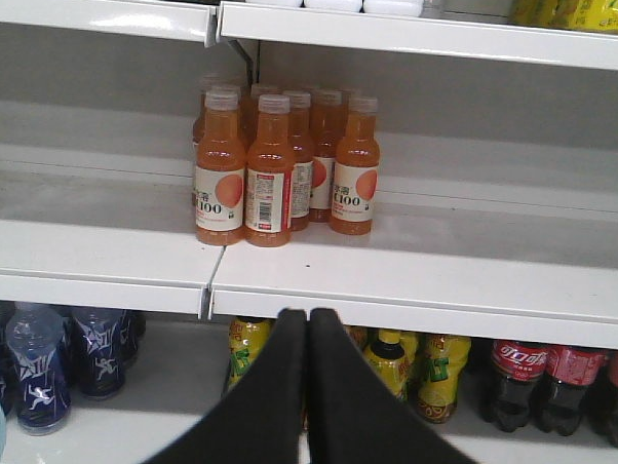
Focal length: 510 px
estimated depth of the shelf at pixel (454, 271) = 67 cm
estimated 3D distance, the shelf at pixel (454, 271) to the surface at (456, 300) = 7 cm
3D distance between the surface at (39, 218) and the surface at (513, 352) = 71 cm
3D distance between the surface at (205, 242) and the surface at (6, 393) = 38 cm
